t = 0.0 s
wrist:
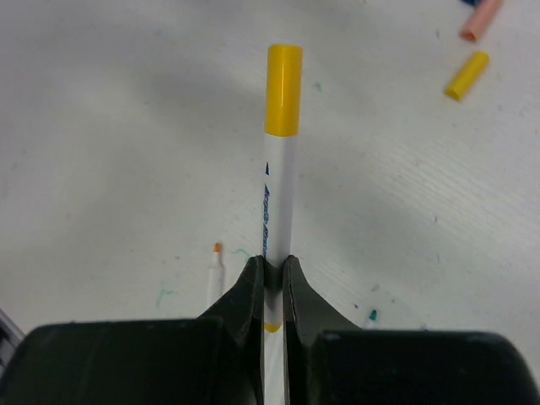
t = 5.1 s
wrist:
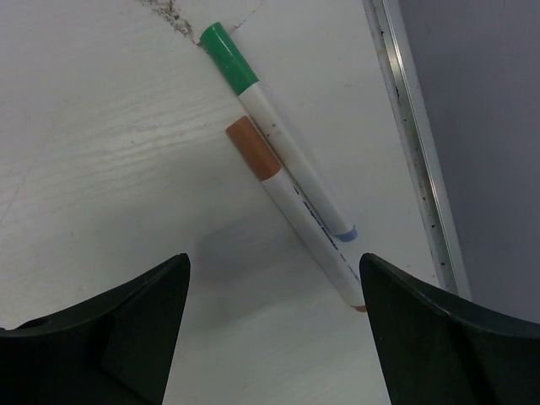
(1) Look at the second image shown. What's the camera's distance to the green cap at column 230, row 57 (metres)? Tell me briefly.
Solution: The depth is 0.151m.
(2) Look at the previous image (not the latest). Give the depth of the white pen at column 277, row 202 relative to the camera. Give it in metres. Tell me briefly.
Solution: 0.128m, roughly.
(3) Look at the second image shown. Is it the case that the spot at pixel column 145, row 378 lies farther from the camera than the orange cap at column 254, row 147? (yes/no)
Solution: no
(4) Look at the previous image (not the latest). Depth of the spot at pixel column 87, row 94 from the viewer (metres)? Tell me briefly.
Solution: 0.325m.
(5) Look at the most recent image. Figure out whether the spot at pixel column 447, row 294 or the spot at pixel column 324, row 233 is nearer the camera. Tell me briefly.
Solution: That's the spot at pixel column 447, row 294.
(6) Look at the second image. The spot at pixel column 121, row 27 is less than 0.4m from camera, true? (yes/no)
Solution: yes
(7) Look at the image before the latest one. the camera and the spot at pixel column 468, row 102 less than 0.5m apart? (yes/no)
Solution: yes
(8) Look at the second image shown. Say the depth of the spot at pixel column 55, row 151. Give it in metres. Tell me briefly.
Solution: The spot at pixel column 55, row 151 sits about 0.144m away.
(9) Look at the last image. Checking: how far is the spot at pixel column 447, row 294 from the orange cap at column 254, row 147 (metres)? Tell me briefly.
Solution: My estimate is 0.103m.
